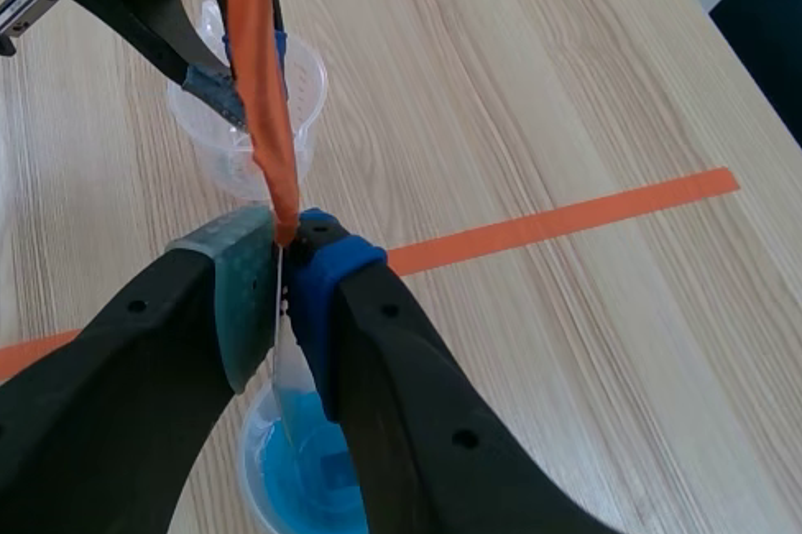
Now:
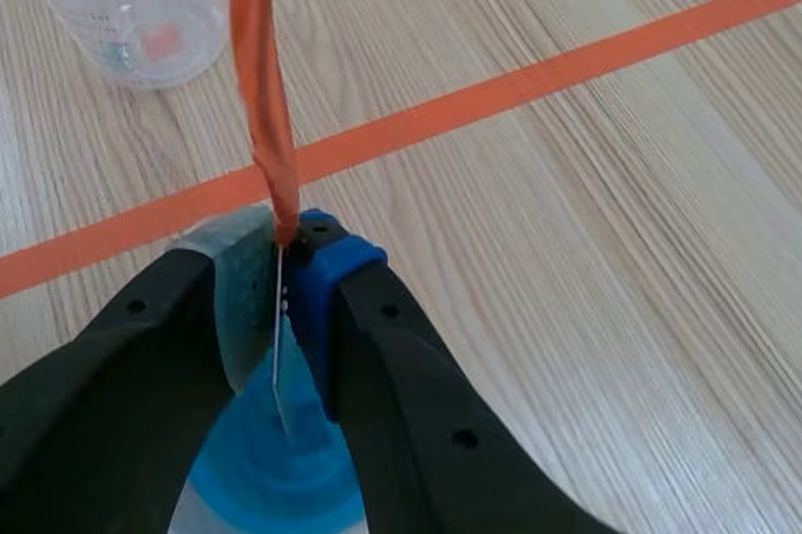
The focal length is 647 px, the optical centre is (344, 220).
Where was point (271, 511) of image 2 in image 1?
[317, 523]
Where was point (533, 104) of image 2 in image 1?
[528, 247]
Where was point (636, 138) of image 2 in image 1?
[599, 283]
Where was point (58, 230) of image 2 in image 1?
hidden
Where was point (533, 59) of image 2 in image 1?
[532, 211]
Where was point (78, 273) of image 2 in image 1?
hidden
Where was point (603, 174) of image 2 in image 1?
[571, 308]
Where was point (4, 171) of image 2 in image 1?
[136, 248]
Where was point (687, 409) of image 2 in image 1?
[603, 487]
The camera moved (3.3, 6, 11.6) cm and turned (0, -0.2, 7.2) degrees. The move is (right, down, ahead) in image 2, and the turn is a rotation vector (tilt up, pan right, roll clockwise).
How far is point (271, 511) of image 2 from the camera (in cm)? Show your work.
Match in image 1: (317, 523)
Lens distortion: small
Corrected for the turn = (317, 523) rotated by (0, 0.2, -7.2) degrees = (357, 524)
Disparity in x = 357 - 271 = 86 px
Pixels from centre = 357 - 344 = 13 px
Depth = (focal length · move right - pixels from centre · move ahead) / disparity = (647 · 3.3 - 13 · 11.6) / 86 = (2135.1 - 150.8) / 86 = 1984.3 / 86 = 23.1 cm
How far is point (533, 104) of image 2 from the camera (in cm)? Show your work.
Match in image 1: (528, 247)
Lens distortion: small
Corrected for the turn = (528, 247) rotated by (0, 0.2, -7.2) degrees = (532, 224)
Disparity in y = 224 - 104 = 120 px
Pixels from centre = 224 - 220 = 4 px
Depth = (focal length · move down - pixels from centre · move ahead) / disparity = (647 · 6 - 4 · 11.6) / 120 = (3882 - 46.4) / 120 = 3835.6 / 120 = 32.0 cm
